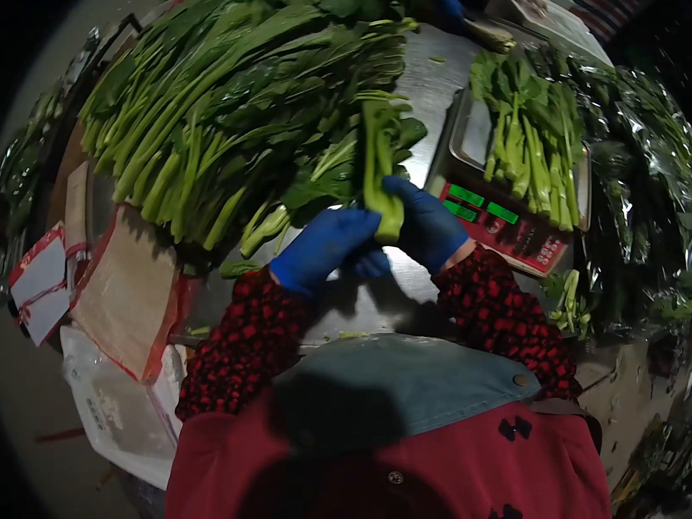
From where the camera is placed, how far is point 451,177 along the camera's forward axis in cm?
41.9

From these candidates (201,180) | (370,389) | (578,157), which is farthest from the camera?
(578,157)

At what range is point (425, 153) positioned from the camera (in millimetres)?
497

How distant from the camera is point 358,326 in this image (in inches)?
18.56

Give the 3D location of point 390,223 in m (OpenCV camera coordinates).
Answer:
(0.043, -0.036, 0.259)

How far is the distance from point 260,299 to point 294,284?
0.040m

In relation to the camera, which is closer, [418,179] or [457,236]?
[457,236]

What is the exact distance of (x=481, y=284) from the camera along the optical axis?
0.250 meters

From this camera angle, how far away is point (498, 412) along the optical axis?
0.563 ft

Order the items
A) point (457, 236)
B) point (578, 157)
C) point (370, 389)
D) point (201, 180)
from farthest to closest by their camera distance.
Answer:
point (578, 157)
point (201, 180)
point (457, 236)
point (370, 389)

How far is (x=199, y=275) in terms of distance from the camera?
0.481 m

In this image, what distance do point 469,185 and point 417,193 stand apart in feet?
0.717

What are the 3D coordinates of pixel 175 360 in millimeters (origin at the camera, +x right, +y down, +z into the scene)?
(-376, 205, 459)

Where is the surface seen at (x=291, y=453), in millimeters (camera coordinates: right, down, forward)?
(-46, 143, 158)

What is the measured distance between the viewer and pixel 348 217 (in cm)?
27.4

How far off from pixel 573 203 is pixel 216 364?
601mm

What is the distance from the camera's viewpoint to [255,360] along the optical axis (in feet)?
0.887

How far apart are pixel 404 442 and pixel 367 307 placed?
12.52 inches

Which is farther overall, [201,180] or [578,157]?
[578,157]

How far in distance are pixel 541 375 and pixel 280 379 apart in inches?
11.22

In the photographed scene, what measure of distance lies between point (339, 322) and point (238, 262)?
0.215 m

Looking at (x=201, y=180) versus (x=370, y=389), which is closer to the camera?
(x=370, y=389)

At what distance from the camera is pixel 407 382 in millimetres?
217
